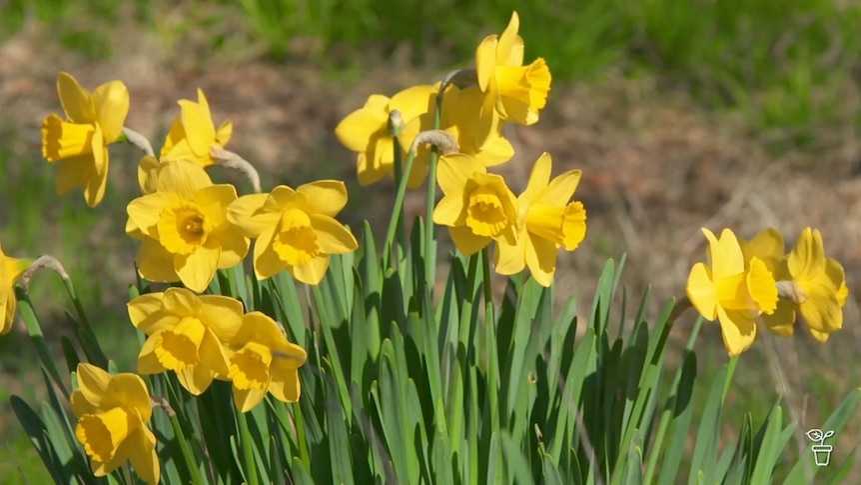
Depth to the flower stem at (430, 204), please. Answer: 111.9 cm.
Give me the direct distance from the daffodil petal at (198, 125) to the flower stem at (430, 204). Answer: 18.3 cm.
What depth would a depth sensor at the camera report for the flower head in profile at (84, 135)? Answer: 114.1 cm.
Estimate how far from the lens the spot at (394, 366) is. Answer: 107.5 cm.
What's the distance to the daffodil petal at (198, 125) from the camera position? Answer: 116.1 cm.
